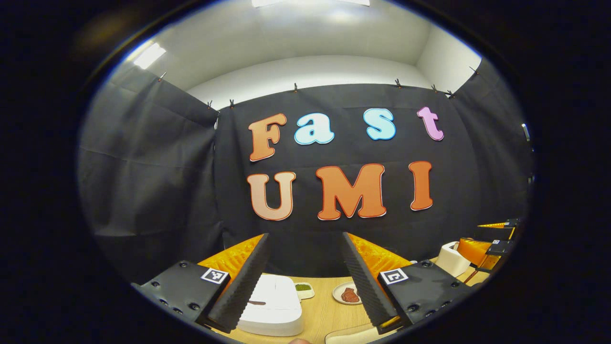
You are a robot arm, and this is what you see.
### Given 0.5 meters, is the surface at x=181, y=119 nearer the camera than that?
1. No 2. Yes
1

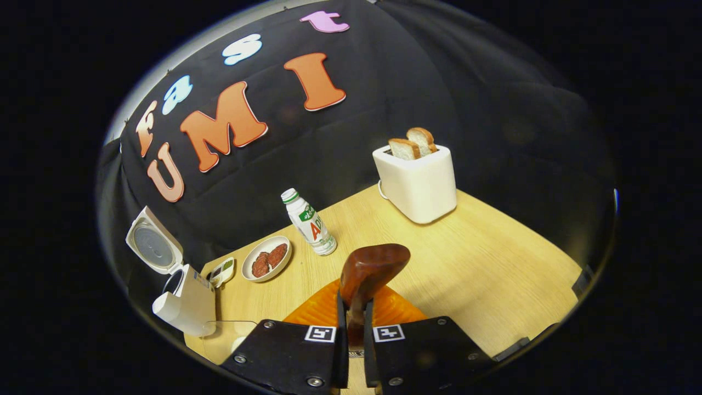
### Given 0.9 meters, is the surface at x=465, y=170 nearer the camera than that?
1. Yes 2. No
1

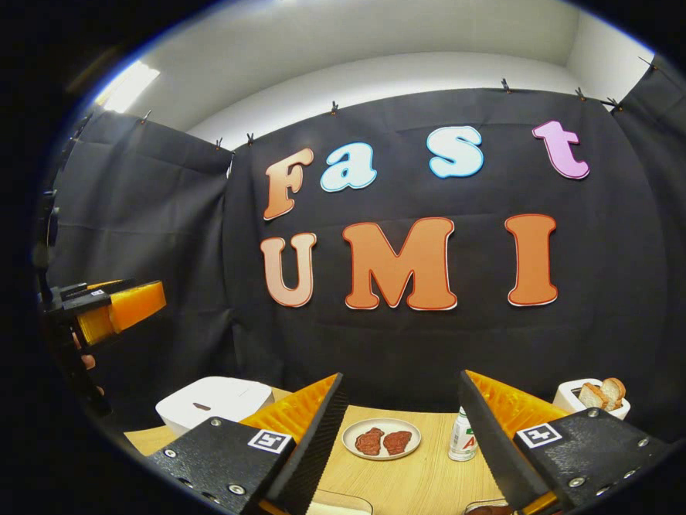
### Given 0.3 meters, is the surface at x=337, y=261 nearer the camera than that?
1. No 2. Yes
1

